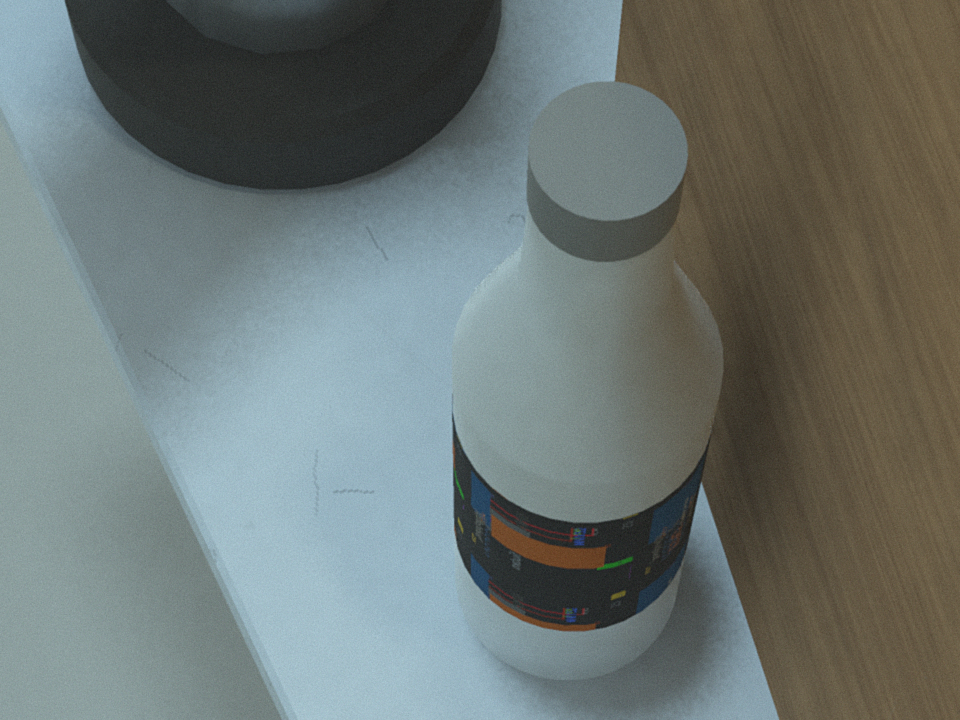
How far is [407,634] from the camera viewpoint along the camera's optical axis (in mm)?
689

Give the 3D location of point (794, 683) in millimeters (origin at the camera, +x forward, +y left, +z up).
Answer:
(649, -79, -81)

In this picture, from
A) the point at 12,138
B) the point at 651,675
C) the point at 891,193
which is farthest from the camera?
the point at 12,138

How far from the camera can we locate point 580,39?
767mm

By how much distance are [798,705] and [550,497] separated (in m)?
0.119

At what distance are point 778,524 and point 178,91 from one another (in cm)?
21.5

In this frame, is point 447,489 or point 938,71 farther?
point 447,489

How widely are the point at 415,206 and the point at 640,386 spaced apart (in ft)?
0.706

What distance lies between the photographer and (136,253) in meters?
0.736

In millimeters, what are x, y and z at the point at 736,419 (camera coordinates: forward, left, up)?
(642, -64, -15)

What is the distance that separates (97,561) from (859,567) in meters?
0.985

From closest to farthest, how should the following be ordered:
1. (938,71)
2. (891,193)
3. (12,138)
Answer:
(938,71)
(891,193)
(12,138)

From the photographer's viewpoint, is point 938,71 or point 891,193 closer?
point 938,71

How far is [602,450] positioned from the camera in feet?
1.807

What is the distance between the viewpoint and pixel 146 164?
74.8 cm

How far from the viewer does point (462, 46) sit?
0.727m

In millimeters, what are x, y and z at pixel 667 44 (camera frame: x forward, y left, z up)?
(617, -45, 75)

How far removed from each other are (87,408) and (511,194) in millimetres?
824

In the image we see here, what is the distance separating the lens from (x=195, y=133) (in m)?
0.719

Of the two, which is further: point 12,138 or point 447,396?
point 12,138

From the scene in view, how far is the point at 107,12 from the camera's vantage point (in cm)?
72.9

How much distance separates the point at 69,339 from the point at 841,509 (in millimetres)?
1043

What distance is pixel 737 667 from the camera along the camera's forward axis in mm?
686
